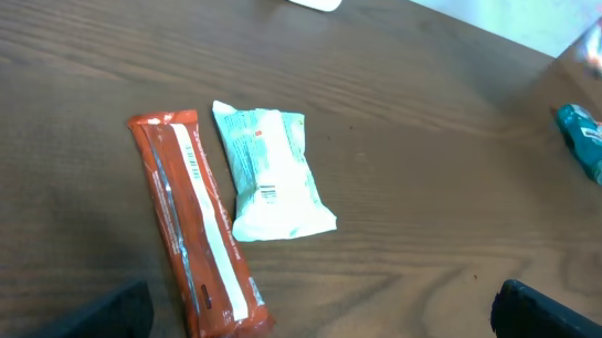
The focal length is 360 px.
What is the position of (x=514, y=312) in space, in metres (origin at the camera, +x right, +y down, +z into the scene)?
(0.051, 0.035, 0.083)

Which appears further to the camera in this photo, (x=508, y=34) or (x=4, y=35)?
(x=508, y=34)

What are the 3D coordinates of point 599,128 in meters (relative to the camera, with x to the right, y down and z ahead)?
(0.543, -0.074, 0.619)

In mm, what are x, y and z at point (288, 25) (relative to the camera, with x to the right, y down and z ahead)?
(-15, -177, 448)

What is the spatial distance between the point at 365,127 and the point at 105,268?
28.1 cm

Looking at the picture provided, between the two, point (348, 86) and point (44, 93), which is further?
point (348, 86)

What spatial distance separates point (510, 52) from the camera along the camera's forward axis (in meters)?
0.793

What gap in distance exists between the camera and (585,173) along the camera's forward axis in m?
0.592

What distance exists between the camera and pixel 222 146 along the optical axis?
29.9cm

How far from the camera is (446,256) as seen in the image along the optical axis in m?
0.339

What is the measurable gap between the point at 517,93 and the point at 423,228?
48.0 cm

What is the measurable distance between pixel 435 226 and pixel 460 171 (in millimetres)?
109

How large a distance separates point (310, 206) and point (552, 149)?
0.538m

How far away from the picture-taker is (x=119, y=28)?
326mm

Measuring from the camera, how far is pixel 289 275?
0.261 meters

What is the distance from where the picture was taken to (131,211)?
239 mm

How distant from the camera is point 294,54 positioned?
1.369ft

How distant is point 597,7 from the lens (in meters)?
0.826

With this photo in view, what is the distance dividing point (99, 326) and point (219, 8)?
0.395 metres

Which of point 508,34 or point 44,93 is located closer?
point 44,93

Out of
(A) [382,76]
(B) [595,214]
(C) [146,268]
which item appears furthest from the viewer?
(B) [595,214]

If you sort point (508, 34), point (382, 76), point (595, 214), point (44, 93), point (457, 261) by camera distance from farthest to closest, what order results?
point (508, 34)
point (595, 214)
point (382, 76)
point (457, 261)
point (44, 93)

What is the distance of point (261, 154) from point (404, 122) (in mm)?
239
